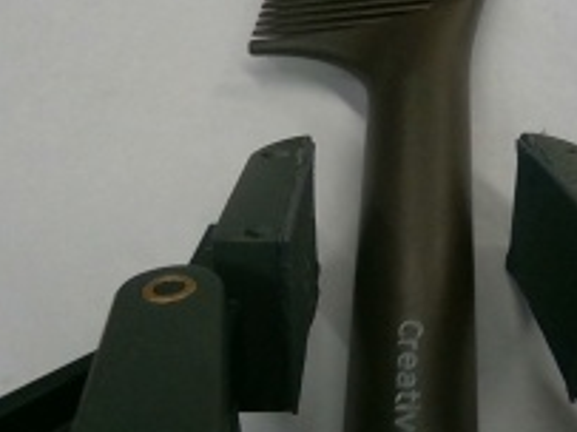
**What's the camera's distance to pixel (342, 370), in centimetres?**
9.8

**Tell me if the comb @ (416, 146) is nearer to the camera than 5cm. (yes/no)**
No

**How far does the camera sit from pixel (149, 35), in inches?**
5.7

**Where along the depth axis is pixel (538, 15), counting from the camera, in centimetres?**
12.5

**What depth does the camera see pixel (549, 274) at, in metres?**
0.080

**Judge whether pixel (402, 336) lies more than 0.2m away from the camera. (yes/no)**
No

